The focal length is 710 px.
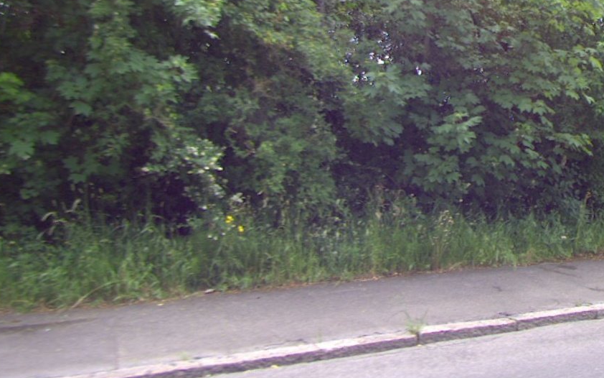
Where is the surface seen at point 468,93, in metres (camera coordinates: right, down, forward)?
(2.00, -1.10, 8.27)

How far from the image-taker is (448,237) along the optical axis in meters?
8.19

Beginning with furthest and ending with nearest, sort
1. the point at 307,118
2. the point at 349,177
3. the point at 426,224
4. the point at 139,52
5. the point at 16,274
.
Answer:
1. the point at 349,177
2. the point at 426,224
3. the point at 307,118
4. the point at 16,274
5. the point at 139,52

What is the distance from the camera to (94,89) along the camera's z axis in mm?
6789

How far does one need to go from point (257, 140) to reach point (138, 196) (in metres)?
1.48

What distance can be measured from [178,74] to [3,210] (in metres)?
2.23

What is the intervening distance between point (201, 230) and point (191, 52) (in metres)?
2.12

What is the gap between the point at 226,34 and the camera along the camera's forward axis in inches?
319

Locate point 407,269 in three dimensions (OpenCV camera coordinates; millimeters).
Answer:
(1147, 841, 7616)

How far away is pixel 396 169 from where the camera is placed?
8839mm

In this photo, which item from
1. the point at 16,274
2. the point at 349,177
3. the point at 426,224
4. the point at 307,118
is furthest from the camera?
the point at 349,177

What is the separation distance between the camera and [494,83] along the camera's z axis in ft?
28.7

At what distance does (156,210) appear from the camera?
333 inches

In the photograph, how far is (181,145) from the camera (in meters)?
6.79

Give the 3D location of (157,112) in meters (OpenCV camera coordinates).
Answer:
(-1.34, -0.69, 6.84)

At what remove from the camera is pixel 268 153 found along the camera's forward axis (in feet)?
23.5

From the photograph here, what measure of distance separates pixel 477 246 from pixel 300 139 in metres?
2.37

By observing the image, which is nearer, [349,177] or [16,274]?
[16,274]

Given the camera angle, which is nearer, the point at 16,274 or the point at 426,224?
the point at 16,274

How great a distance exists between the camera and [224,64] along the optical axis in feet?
24.9

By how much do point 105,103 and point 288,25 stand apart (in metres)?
1.98

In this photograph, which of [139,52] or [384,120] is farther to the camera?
[384,120]

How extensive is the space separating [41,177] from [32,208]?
931 millimetres
